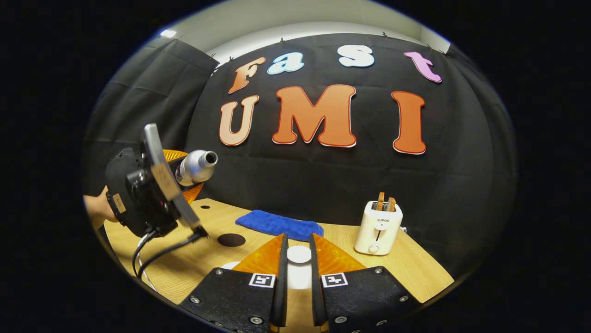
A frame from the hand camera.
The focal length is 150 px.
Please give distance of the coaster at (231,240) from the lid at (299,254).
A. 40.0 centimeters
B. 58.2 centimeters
A.
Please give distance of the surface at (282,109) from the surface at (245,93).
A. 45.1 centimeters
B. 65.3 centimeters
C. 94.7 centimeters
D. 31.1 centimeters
D.
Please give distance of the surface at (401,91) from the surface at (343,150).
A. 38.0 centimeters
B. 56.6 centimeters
A.
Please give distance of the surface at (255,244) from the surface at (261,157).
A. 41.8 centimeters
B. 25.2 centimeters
A.
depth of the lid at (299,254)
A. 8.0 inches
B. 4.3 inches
B.
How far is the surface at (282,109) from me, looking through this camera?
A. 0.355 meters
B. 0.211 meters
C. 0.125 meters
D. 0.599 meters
D.
